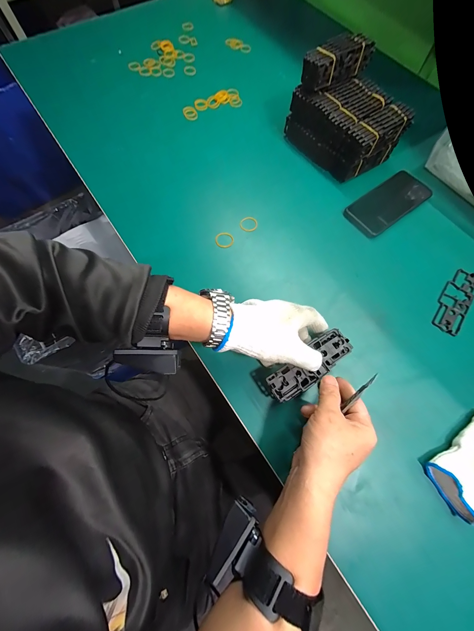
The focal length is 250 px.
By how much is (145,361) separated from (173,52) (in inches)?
31.92

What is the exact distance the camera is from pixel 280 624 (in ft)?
0.662

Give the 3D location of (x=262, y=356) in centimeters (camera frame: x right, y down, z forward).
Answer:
(2.9, 4.7, 28.4)

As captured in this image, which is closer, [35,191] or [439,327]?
[439,327]

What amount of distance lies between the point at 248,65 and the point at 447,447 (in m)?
0.902

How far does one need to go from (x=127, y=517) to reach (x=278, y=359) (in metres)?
0.220

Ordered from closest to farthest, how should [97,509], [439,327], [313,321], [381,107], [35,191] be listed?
[97,509], [313,321], [439,327], [381,107], [35,191]

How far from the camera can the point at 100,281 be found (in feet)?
0.783

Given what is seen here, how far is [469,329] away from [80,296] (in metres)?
0.555

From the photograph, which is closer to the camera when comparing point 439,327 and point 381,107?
point 439,327

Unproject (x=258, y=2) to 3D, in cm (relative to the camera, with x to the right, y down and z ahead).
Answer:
(6.4, -91.1, 72.7)

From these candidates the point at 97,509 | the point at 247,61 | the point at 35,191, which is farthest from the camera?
the point at 35,191

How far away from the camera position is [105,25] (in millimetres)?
660

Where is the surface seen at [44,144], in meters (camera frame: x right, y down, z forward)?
(-0.844, -0.747, 1.095)

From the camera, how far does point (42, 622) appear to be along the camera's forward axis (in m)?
0.156

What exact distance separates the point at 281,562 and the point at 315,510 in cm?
5.1

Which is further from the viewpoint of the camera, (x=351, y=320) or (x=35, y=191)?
(x=35, y=191)

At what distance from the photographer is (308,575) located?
0.217m

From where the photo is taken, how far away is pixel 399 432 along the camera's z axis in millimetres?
344

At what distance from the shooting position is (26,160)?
1.127m

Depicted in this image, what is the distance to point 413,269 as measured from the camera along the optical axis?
1.418ft

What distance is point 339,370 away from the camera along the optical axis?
1.223 ft

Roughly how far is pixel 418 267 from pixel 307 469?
0.386 meters
